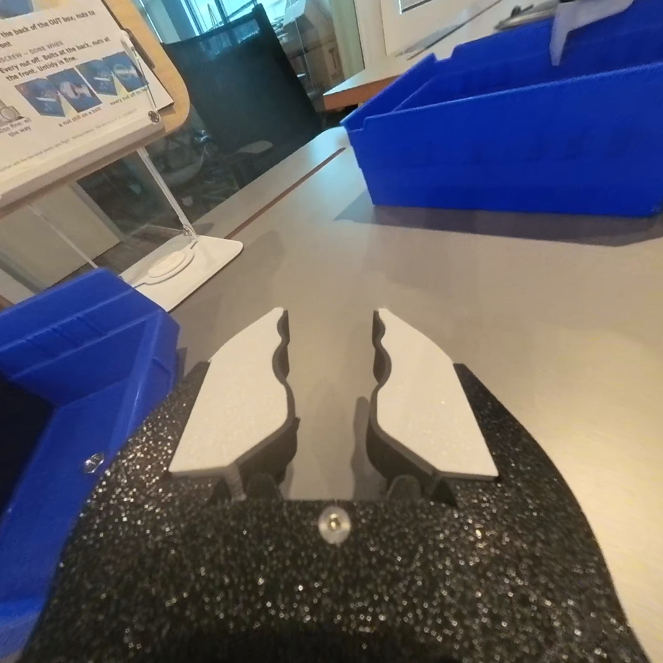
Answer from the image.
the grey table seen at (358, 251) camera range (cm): 31.5
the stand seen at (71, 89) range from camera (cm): 30.6
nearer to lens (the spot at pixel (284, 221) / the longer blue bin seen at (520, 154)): longer blue bin seen at (520, 154)
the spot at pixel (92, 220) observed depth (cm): 293.1
